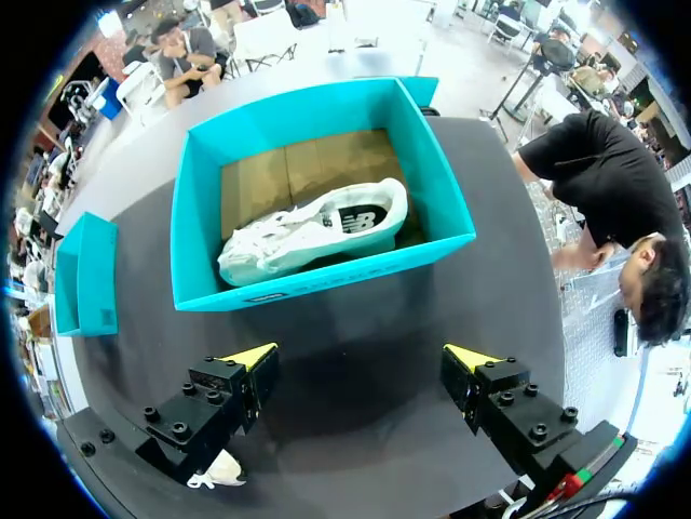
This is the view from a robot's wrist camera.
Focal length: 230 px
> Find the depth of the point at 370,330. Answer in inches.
13.8 in.
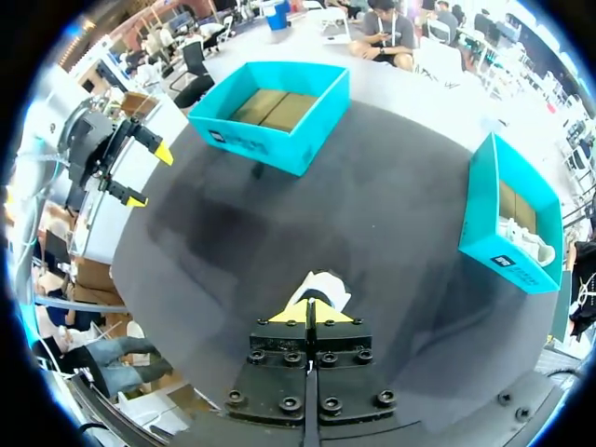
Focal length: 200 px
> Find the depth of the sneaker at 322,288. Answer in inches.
10.8 in.
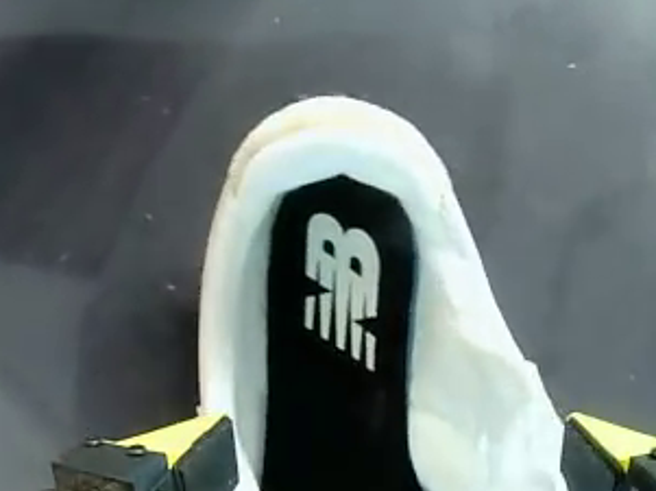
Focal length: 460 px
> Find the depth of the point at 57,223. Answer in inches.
9.0 in.
